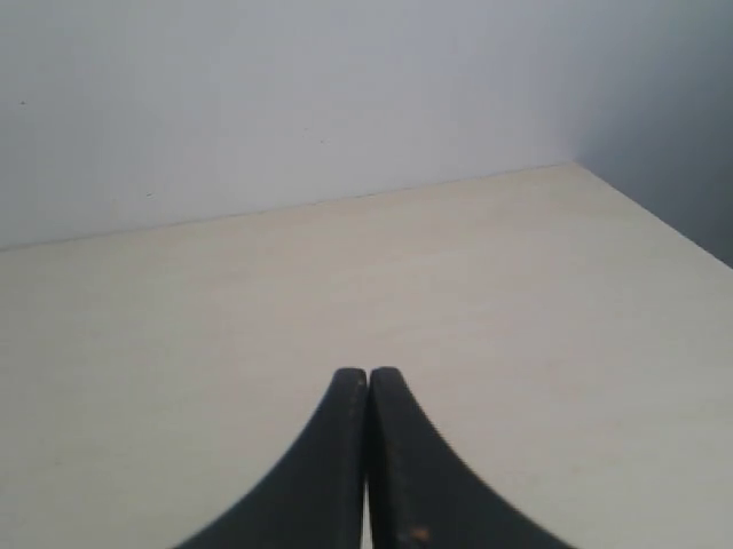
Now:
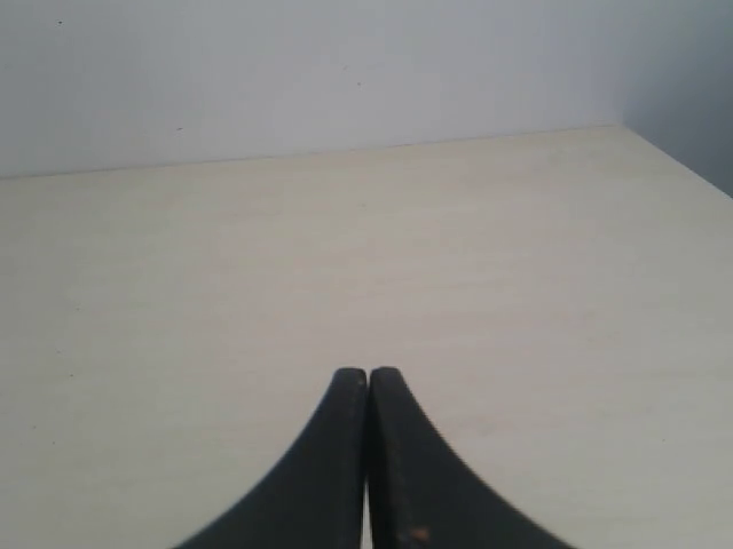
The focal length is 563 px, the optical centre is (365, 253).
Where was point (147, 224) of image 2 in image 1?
[124, 296]
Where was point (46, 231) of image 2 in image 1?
[24, 310]
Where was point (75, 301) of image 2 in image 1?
[57, 384]
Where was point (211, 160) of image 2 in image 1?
[184, 222]
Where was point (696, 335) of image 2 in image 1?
[657, 378]
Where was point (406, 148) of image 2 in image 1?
[374, 197]
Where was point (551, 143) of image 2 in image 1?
[512, 184]
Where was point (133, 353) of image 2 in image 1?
[118, 437]
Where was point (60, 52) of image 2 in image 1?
[28, 131]
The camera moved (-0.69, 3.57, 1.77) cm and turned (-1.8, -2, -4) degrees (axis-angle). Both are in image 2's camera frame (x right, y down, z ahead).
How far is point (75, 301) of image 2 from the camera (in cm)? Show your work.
Same point in image 1: (57, 384)
Lens distortion: small
With the camera's turn undone = (57, 384) rotated by (1.8, 2, 4) degrees = (76, 343)
Shift in y = 343 - 301 = 42 px
Pixels from centre = 343 - 253 = 90 px
Depth = (focal length * move down - pixels from centre * move ahead) / shift = (563 * 3.57 - 90 * 1.77) / 42 = (2009.91 - 159.3) / 42 = 1850.61 / 42 = 44.1 cm
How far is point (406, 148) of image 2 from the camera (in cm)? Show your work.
Same point in image 1: (374, 197)
Lens distortion: small
With the camera's turn undone = (374, 197) rotated by (1.8, 2, 4) degrees = (398, 180)
Shift in y = 180 - 148 = 32 px
Pixels from centre = 180 - 253 = -73 px
Depth = (focal length * move down - pixels from centre * move ahead) / shift = (563 * 3.57 - (-73) * 1.77) / 32 = (2009.91 - (-129.21)) / 32 = 2139.12 / 32 = 66.8 cm
